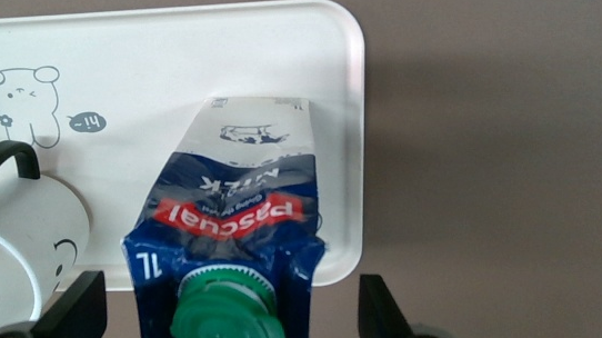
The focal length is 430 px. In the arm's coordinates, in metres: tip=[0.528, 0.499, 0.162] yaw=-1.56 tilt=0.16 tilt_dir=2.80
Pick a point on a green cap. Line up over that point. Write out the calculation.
Green cap: pixel (226, 327)
Spot straight below the gripper: (236, 285)
Error right in the picture: about 0.001 m
Error up in the picture: about 0.013 m, after correcting for the viewing angle (in raw pixels, the point is below the landing spot)
Picture right, in the arm's axes = (cos(yaw), sin(yaw)) = (cos(-1.56), sin(-1.56)) = (0.011, -1.000)
Picture up, in the arm's axes = (-sin(yaw), cos(yaw)) = (1.000, 0.011)
Move = error right * picture right + error up * picture up = 0.001 * (0.011, -1.000) + 0.013 * (1.000, 0.011) = (0.013, -0.001) m
Target = tip + move = (0.528, 0.499) + (0.013, -0.001) = (0.541, 0.498) m
Length of the move = sqrt(0.013^2 + (-0.001)^2) = 0.013 m
Lined up to begin with (within 0.02 m)? 0.013 < 0.02, so yes
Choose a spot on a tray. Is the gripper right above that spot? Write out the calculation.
Tray: pixel (112, 85)
Spot straight below the gripper: (236, 285)
Error right in the picture: about -0.107 m
Error up in the picture: about 0.049 m
Picture right, in the arm's axes = (cos(yaw), sin(yaw)) = (cos(-1.56), sin(-1.56)) = (0.011, -1.000)
Picture up, in the arm's axes = (-sin(yaw), cos(yaw)) = (1.000, 0.011)
Move = error right * picture right + error up * picture up = -0.107 * (0.011, -1.000) + 0.049 * (1.000, 0.011) = (0.048, 0.108) m
Target = tip + move = (0.528, 0.499) + (0.048, 0.108) = (0.576, 0.607) m
Length of the move = sqrt(0.048^2 + 0.108^2) = 0.118 m
Lined up (within 0.02 m)? 0.118 >= 0.02, so no
